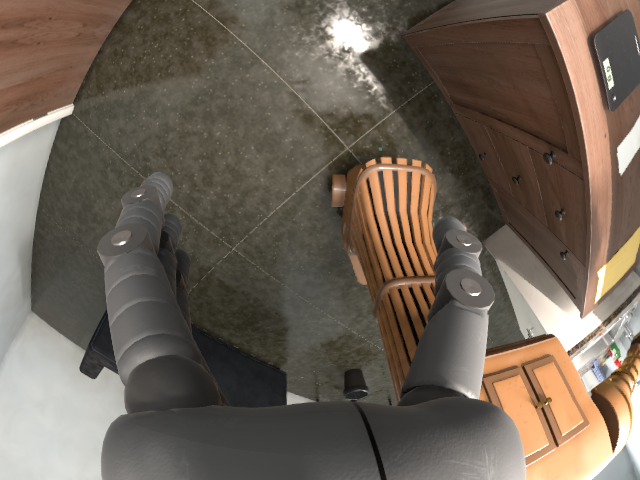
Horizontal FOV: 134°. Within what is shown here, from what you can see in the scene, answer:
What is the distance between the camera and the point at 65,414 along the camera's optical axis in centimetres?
150.8

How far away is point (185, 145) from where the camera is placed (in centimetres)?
109.1

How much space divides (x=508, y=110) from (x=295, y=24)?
0.827 meters

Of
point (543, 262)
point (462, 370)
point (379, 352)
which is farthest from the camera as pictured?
point (379, 352)

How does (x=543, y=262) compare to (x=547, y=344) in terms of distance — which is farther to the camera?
(x=543, y=262)

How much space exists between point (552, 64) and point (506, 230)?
1.378 m

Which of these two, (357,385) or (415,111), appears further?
(357,385)

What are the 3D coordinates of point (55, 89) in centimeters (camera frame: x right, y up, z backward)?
(-113.6, 64.6, -64.6)

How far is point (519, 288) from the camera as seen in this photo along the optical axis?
1.175m

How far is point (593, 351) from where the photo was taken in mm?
998

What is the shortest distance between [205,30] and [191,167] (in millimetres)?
628

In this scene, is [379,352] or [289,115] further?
[379,352]

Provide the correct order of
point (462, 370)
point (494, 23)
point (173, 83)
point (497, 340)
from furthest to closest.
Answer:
1. point (497, 340)
2. point (173, 83)
3. point (494, 23)
4. point (462, 370)

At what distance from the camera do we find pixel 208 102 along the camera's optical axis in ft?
3.256

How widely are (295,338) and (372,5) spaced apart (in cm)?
207.1

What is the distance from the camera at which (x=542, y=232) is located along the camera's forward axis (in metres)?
0.885

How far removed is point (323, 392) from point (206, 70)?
291.2cm

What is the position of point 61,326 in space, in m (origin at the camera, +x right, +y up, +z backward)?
(-2.772, -0.928, -1.895)

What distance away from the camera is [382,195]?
961 mm

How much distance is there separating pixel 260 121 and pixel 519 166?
102.4 cm

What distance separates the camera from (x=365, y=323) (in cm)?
189.8

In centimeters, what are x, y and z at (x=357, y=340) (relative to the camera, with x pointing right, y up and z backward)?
(29.2, -78.3, -202.3)

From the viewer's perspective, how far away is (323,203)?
1.318m
